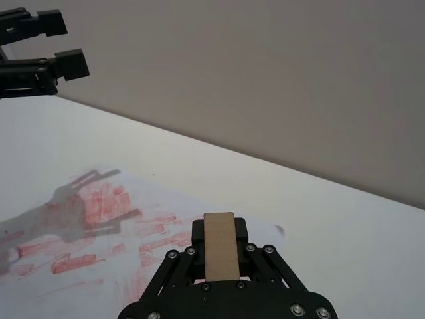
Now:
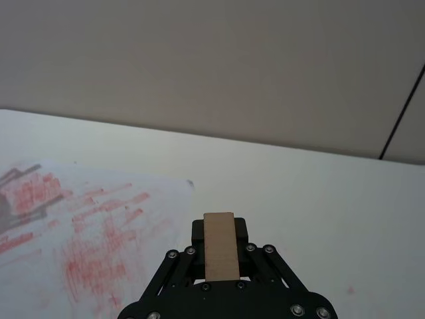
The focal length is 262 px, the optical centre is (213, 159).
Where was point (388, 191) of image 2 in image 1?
out of view
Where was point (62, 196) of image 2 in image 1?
[130, 215]
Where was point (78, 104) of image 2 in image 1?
[157, 114]
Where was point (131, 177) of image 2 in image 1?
[207, 208]
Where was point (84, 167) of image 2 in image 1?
[156, 185]
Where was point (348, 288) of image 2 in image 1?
out of view
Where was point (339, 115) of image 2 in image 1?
out of view
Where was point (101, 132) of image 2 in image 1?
[176, 148]
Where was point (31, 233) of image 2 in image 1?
[94, 255]
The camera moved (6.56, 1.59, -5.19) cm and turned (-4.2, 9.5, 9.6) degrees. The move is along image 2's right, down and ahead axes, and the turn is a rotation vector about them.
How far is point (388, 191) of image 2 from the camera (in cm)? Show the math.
In image 1: out of view, so can't triangulate
Estimated depth ≈ 35.5 cm
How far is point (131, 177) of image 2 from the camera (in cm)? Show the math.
In image 1: (207, 208)
Lens distortion: small
With the camera's turn undone = (207, 208) rotated by (4.2, -9.5, -9.6) degrees = (170, 193)
Disparity in x = 170 - 131 = 39 px
Pixels from centre = 170 - 213 = -43 px
Depth = (focal length * move right - pixels from centre * move ahead) / disparity = (262 * 6.56 - (-43) * (-5.19)) / 39 = (1718.72 - 223.17) / 39 = 1495.55 / 39 = 38.3 cm
